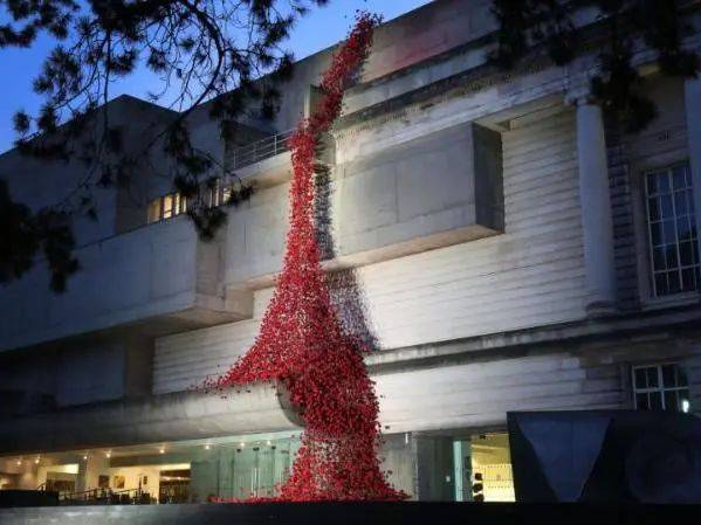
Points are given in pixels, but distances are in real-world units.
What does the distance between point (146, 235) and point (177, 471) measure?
329 inches

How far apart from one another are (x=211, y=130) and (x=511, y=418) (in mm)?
20729

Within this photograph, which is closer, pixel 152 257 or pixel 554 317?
pixel 554 317

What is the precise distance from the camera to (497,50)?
36.6 ft

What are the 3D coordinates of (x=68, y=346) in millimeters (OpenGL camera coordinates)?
(-10135, -3028, -34801)

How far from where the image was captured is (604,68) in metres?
10.4

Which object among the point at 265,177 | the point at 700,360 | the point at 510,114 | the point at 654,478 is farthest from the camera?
the point at 265,177

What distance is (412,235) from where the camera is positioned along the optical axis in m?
23.9

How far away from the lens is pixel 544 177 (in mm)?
23421

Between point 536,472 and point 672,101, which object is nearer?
point 536,472

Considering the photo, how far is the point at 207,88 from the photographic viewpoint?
431 inches

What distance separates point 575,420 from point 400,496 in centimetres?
1232

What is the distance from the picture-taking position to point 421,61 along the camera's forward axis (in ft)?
84.6

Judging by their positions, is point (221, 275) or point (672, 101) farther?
point (221, 275)

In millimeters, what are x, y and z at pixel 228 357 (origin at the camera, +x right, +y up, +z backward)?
(-3766, -2934, -29899)

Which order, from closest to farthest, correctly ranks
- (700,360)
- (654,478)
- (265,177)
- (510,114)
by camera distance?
(654,478) < (700,360) < (510,114) < (265,177)

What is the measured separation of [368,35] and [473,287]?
27.9ft

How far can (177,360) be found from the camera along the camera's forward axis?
3202 centimetres

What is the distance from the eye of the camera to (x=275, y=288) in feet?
94.1

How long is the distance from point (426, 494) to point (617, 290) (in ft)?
23.0

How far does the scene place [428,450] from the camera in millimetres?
24069

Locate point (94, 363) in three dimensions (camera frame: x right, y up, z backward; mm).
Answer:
(-8961, -3519, -33847)

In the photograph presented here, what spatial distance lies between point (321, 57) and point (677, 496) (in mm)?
19855
